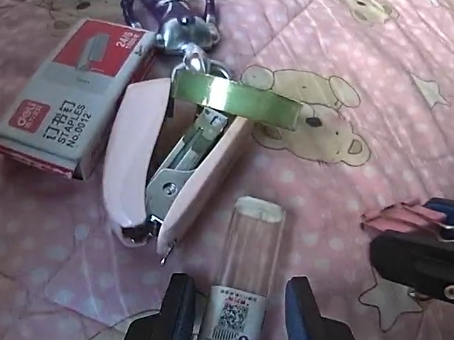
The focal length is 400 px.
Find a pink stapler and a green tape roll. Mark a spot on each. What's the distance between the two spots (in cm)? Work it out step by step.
Pink stapler: at (146, 202), depth: about 11.5 cm
Green tape roll: at (203, 89), depth: about 12.4 cm
Difference across the image: about 3.9 cm
Depth difference = 12.4 - 11.5 = 0.9 cm
Straight-line distance = sqrt(difference across the image^2 + depth difference^2) = sqrt(3.9^2 + 0.9^2) = 4.0 cm
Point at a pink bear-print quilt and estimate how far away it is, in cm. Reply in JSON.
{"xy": [441, 78], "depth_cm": 21.6}
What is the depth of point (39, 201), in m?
0.125
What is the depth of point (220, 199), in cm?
14.2
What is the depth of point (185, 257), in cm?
12.9
